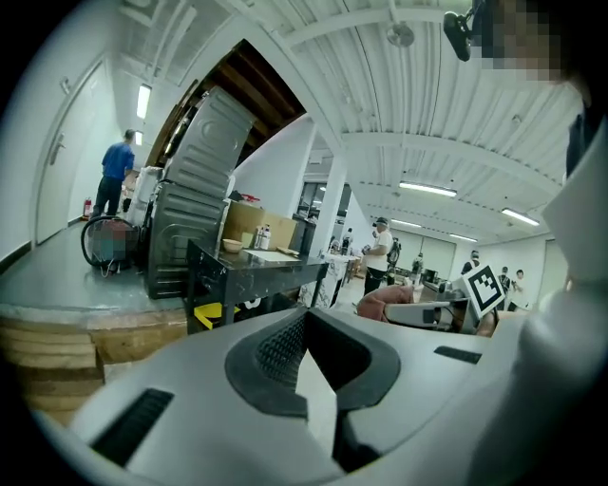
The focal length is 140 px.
### Is point (x=258, y=225) farther from the camera than point (x=393, y=132)?
No.

### Depth to point (x=370, y=186), please. A rough figure will do.
3.9 m.

### Find the real distance, not the image one, between point (x=393, y=132) and point (x=299, y=299). A rough figure will do.
3.0 m.

### need distance point (x=370, y=186) to point (x=307, y=296)
A rough figure will do.
3.7 m.

### the camera and point (x=318, y=279) more than 3 m apart?
No.

### Find the distance between point (x=419, y=244) and point (x=318, y=279). A rough figure will do.
5.6 m.

### In this picture, how far from the camera is point (x=307, y=296)? A rough figure will do.
2.0 m.

### For point (x=299, y=299) and point (x=419, y=244), which is farther from the camera?
Point (x=419, y=244).

